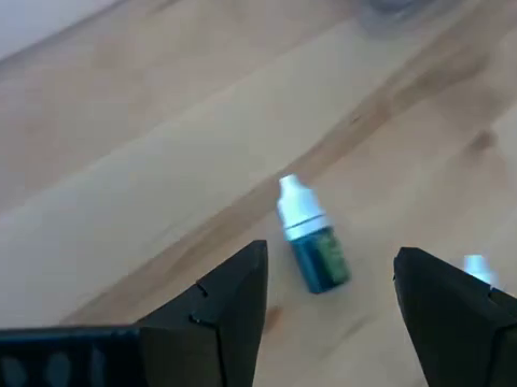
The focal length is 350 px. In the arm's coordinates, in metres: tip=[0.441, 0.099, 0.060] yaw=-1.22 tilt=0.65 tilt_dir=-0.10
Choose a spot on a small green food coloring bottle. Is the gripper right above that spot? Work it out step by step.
Small green food coloring bottle: at (312, 243)
Spot straight below the gripper: (305, 263)
Error right in the picture ≈ 0.002 m
Error up in the picture ≈ 0.008 m
Picture right, in the arm's axes = (cos(yaw), sin(yaw)) = (cos(-1.22), sin(-1.22)) = (0.344, -0.939)
Picture up, in the arm's axes = (-sin(yaw), cos(yaw)) = (0.939, 0.344)
Move = error right × picture right + error up × picture up = 0.002 × (0.344, -0.939) + 0.008 × (0.939, 0.344) = (0.008, 0.001) m
Target = tip + move = (0.441, 0.099) + (0.008, 0.001) = (0.449, 0.100) m
Length of the move = √(0.008² + 0.001²) = 0.008 m
Lined up (within 0.02 m)? 0.008 < 0.02, so yes
